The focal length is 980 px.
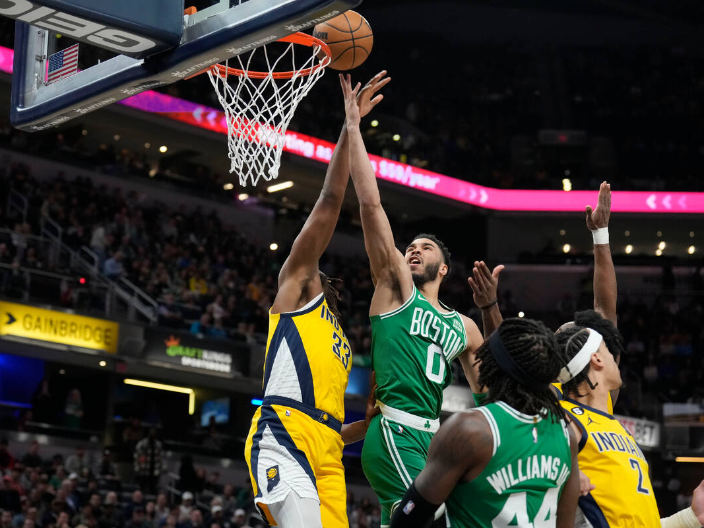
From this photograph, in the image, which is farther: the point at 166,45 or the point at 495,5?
the point at 495,5

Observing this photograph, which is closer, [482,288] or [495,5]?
[482,288]

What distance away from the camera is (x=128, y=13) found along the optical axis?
4421 millimetres

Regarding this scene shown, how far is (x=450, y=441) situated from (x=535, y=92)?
3090 centimetres

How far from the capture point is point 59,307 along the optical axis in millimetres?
16934

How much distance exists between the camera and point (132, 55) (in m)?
4.70

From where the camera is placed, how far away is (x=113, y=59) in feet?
16.3

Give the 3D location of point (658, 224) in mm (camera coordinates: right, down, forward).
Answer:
(9221, -1200, 29370)

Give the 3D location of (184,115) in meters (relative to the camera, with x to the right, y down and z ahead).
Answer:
(-4.01, -3.56, 23.53)

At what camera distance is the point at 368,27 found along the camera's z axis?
256 inches

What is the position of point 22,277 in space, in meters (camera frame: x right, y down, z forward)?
(-5.52, 0.23, 16.50)

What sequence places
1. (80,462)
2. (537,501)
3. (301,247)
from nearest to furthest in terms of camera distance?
(537,501) → (301,247) → (80,462)

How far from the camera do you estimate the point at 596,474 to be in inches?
164

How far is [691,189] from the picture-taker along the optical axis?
28640 millimetres

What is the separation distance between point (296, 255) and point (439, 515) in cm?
175

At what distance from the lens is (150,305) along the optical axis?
1904 centimetres

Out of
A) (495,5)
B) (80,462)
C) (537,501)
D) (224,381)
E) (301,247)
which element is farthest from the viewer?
(495,5)

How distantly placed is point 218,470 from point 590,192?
47.5ft

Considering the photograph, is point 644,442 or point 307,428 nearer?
point 307,428

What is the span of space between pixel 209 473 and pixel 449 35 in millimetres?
21307

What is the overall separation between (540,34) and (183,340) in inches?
879

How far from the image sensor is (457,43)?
35105 mm

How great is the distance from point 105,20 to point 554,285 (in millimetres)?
26433
